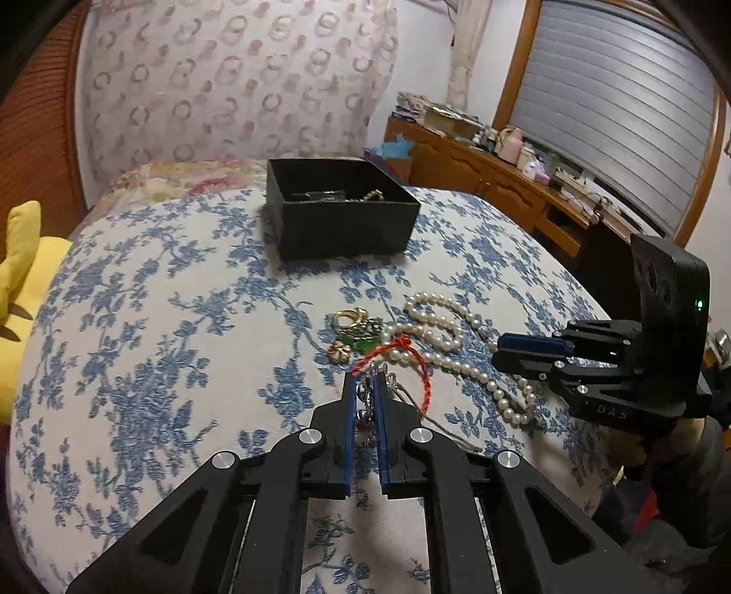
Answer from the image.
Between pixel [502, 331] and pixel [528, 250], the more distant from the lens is pixel [528, 250].
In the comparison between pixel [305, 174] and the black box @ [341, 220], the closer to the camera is the black box @ [341, 220].
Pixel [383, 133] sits 2.033 metres from the camera.
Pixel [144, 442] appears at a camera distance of 0.108 metres.
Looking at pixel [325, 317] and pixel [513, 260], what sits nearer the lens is pixel [325, 317].
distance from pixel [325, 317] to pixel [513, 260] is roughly 0.274 metres
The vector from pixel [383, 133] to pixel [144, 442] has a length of 2.504 metres.
